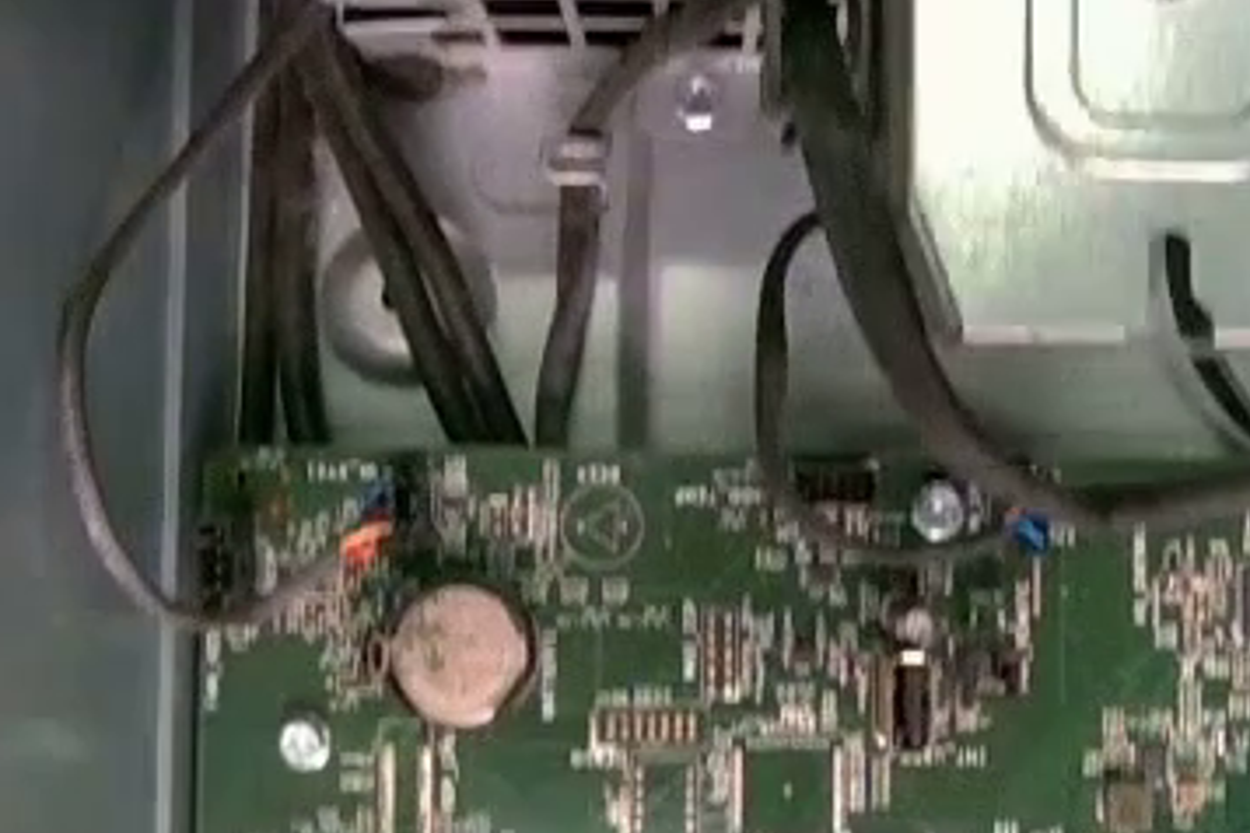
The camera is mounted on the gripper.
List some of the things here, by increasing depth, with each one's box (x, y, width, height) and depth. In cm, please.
black cable: [312, 38, 217, 406], 21.4 cm
black cable: [312, 102, 175, 342], 21.8 cm
black cable: [235, 91, 45, 353], 21.9 cm
black cable: [270, 108, 63, 336], 22.3 cm

